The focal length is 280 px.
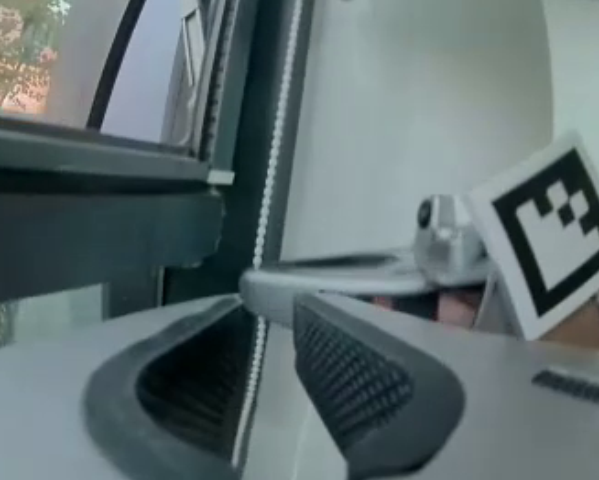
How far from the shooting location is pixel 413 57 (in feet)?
0.660

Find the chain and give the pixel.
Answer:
(266, 189)

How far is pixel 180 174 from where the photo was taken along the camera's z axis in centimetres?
18.2

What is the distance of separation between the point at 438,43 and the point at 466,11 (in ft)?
0.135

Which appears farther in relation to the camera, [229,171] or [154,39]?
[154,39]

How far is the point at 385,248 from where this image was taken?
0.248 metres

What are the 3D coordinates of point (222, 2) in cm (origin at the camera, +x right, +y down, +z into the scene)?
(-6.6, -20.7, 17.8)

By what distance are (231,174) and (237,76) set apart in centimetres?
8.8

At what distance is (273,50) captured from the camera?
0.213 m

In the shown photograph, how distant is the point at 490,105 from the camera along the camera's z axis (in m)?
0.186

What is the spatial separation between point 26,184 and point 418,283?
0.195 meters

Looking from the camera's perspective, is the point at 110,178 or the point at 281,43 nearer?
the point at 110,178

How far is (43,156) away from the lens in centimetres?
9.7

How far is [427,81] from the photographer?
0.661ft

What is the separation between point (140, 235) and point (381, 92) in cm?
23.5

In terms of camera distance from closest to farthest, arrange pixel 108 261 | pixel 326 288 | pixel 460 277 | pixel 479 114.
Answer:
pixel 460 277, pixel 326 288, pixel 108 261, pixel 479 114

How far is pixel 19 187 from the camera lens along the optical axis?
98 mm

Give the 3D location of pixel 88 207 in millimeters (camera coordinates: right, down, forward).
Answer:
(-127, -13, 140)
